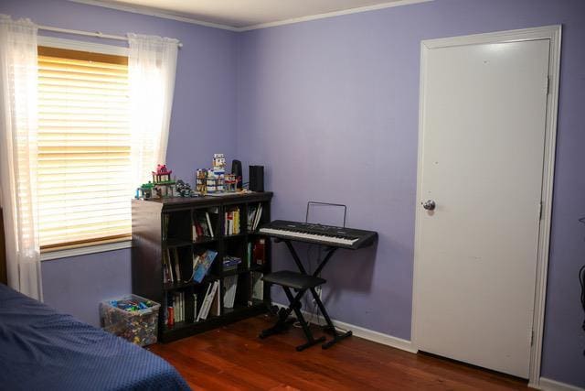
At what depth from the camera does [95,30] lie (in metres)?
3.69

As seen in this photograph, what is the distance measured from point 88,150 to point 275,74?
64.5 inches

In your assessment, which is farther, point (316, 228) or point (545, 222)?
point (316, 228)

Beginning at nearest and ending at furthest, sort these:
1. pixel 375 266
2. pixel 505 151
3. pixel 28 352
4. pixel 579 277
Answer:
pixel 28 352 < pixel 579 277 < pixel 505 151 < pixel 375 266

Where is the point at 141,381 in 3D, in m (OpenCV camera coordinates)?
(-0.58, 0.71, 2.00)

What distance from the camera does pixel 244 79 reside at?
463 centimetres

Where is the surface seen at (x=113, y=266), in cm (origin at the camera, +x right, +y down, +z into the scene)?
(-135, 53, 394)

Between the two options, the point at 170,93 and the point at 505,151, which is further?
the point at 170,93

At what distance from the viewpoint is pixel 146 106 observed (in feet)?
12.9

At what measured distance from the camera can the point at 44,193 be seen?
11.6ft

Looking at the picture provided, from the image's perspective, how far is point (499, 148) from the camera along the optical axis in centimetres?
324

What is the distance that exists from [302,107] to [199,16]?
42.9 inches

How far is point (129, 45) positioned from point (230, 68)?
1.02 meters

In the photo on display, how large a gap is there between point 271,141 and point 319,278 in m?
1.31

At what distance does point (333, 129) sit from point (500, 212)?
4.64ft

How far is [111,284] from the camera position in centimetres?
392

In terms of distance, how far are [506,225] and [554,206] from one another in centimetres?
30

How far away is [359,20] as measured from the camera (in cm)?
383

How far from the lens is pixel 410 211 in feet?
12.1

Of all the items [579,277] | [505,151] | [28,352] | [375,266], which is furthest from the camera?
[375,266]

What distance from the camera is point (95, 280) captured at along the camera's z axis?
3834 mm

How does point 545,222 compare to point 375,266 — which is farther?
point 375,266

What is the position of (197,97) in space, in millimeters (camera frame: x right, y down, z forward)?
(-794, -821, 4375)
